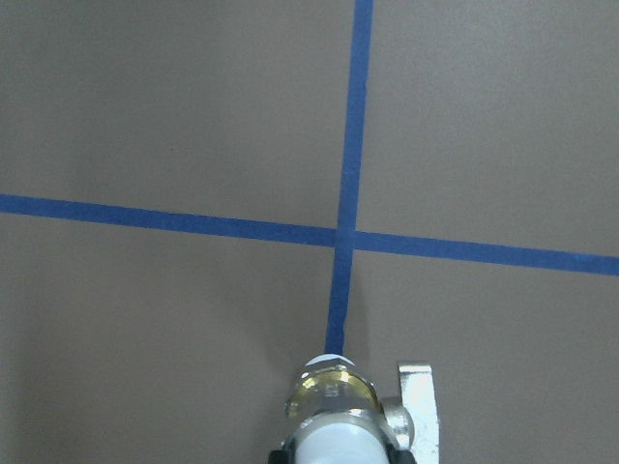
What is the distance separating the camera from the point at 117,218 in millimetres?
246

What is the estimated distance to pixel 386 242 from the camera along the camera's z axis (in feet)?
0.80

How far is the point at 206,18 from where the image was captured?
0.809 ft

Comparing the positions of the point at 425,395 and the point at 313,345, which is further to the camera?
the point at 313,345

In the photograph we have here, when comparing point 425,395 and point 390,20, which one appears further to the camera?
point 390,20

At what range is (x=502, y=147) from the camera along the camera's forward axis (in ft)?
0.79

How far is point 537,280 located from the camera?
24.0 cm

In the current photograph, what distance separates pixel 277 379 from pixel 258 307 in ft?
0.13

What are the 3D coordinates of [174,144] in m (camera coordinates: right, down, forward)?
(-0.074, -0.049, 0.246)

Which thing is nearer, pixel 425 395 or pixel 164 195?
pixel 425 395

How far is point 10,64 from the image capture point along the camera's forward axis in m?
0.25

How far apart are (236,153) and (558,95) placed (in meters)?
0.18

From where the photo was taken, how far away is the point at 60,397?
24.6 centimetres

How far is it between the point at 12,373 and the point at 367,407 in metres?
0.20

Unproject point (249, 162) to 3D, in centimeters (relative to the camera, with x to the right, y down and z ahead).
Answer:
(-3.3, -3.9, 24.5)

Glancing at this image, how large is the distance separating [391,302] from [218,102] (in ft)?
0.47

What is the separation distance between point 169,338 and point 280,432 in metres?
0.08

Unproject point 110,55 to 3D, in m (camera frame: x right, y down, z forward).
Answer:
(-0.110, -0.099, 0.248)

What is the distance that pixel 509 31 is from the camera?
0.24m

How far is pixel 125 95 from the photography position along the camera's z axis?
0.25 metres

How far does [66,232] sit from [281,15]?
0.17 meters
